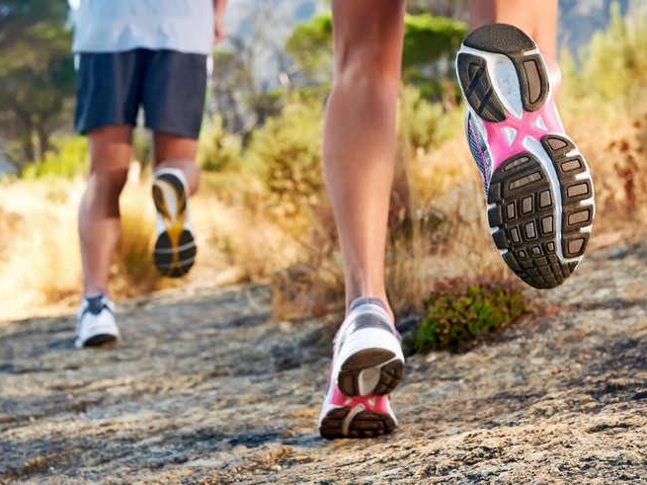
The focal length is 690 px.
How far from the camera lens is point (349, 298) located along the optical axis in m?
1.31

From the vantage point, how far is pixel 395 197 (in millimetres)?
2930

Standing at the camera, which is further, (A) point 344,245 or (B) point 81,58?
(B) point 81,58

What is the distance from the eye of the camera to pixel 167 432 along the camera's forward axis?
59.4 inches

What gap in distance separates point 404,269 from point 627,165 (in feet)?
5.06

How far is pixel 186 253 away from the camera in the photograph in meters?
2.48

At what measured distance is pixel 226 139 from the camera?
9412 millimetres

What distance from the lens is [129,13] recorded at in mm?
2561

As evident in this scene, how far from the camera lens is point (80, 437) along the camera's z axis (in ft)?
5.04

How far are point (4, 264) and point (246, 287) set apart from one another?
283 cm

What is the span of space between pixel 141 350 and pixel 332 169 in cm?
153

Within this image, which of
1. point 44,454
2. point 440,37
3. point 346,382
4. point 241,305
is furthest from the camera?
point 440,37

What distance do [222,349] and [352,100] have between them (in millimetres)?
1392

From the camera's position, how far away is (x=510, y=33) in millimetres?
1010

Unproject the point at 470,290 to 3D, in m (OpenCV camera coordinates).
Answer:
(0.41, 0.14, 2.00)

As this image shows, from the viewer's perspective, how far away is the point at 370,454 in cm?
114

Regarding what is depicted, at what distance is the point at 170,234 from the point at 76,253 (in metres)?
2.45

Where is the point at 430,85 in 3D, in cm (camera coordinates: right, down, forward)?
(293, -436, 1955)

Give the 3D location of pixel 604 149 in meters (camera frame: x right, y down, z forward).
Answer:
(1.36, -0.45, 3.51)

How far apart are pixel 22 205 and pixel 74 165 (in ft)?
4.02

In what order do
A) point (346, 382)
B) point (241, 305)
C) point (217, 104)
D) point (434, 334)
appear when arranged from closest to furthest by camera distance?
point (346, 382) < point (434, 334) < point (241, 305) < point (217, 104)

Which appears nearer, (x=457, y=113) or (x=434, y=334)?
(x=434, y=334)

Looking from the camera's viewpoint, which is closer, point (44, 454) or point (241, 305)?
point (44, 454)
